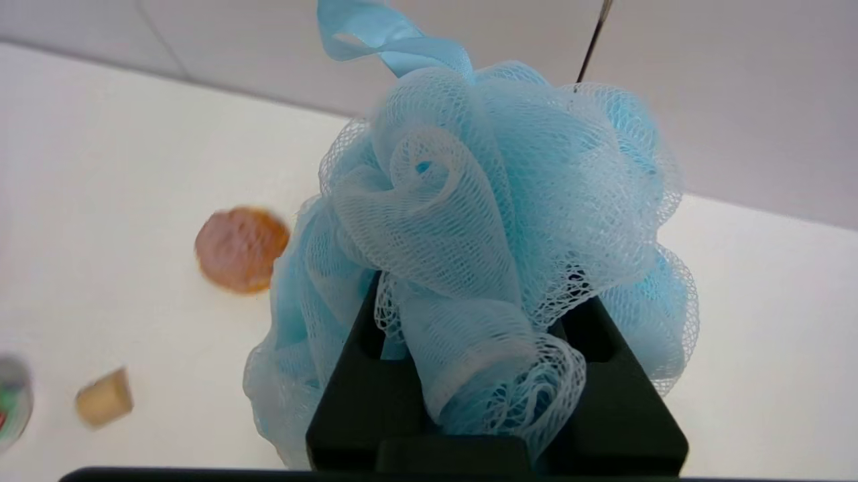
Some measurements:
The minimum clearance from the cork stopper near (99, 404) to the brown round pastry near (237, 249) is 106 millimeters.
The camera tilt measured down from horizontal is 66 deg.
